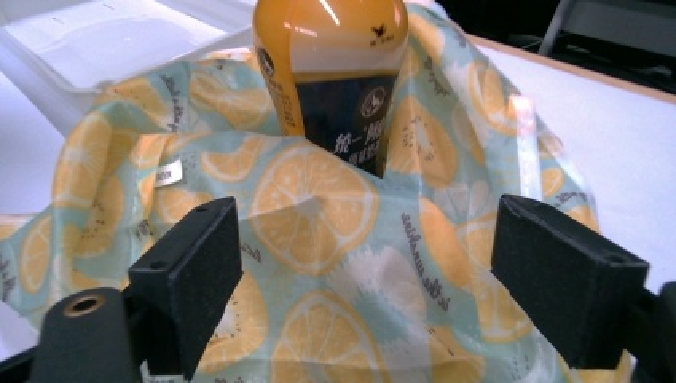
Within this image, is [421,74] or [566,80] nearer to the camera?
[421,74]

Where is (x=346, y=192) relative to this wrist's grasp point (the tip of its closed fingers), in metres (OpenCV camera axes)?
(-0.005, -0.006, 0.012)

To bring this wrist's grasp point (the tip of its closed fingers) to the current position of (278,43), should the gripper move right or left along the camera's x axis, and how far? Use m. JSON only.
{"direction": "left", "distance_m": 0.030}

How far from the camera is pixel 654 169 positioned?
0.26 meters

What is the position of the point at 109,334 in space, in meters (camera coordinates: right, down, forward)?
(-0.035, 0.022, 0.052)

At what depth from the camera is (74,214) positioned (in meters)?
0.15

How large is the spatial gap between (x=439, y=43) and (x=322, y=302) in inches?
5.12

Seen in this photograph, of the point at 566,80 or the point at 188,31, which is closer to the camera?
the point at 566,80

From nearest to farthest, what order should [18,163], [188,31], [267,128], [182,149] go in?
1. [182,149]
2. [267,128]
3. [18,163]
4. [188,31]

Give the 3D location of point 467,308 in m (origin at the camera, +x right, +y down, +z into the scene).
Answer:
(0.046, 0.041, 0.121)

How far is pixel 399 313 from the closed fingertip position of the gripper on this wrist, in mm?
35

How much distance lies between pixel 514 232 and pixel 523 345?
2.22 inches

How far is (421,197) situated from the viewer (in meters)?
0.13

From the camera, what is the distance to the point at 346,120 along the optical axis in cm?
13.8

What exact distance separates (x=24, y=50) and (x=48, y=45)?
0.05 metres

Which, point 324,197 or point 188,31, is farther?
point 188,31

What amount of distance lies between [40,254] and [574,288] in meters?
0.20

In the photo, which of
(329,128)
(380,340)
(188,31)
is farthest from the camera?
(188,31)

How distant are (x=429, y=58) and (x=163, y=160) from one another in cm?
13.7

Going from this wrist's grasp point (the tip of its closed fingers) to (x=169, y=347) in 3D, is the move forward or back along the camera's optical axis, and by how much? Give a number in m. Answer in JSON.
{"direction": "back", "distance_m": 0.048}

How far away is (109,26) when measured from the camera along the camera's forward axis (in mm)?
429

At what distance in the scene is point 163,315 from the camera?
0.207 ft

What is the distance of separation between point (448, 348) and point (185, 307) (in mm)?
82

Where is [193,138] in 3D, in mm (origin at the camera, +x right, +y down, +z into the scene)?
(-71, -26, 171)

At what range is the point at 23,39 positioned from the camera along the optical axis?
1.312 ft

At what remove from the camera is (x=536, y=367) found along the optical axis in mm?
99

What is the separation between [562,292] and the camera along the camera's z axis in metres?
0.07
